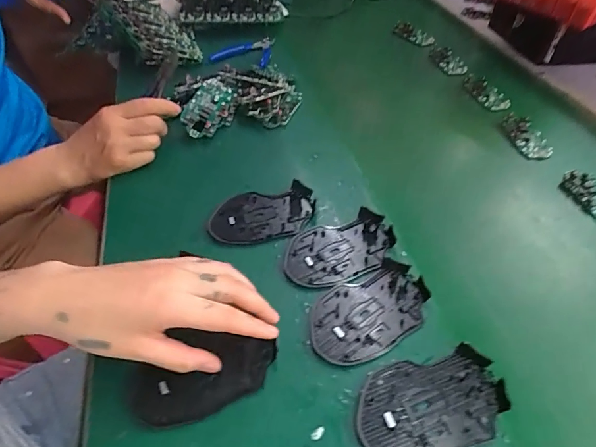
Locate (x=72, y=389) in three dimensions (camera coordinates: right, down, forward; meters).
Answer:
(-0.244, 0.181, 0.448)

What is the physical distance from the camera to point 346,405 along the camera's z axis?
30.3 centimetres

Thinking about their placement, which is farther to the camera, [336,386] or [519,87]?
[519,87]

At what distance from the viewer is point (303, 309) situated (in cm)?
36.0

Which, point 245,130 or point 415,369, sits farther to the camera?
point 245,130

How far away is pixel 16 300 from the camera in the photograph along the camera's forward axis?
0.912 feet

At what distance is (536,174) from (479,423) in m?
0.350

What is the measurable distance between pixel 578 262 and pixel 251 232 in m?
0.353

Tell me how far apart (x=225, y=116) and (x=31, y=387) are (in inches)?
15.33

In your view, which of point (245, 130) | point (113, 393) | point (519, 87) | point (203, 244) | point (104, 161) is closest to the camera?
point (113, 393)

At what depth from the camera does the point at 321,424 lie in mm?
295

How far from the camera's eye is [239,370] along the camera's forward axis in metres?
0.319

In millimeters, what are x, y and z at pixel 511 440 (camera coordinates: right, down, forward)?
(157, 160, 276)

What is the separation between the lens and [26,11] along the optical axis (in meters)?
1.156

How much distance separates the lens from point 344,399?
0.306 metres

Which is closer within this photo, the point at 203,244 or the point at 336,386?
the point at 336,386

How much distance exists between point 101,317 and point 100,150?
0.275m

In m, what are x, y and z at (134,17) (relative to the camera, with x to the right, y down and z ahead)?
(-0.267, -0.340, 0.668)

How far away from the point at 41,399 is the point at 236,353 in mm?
261

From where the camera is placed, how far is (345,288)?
14.59 inches

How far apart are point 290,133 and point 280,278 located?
253 mm

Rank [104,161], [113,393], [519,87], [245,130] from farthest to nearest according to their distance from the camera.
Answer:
[519,87] → [245,130] → [104,161] → [113,393]

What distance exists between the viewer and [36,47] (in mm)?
1234
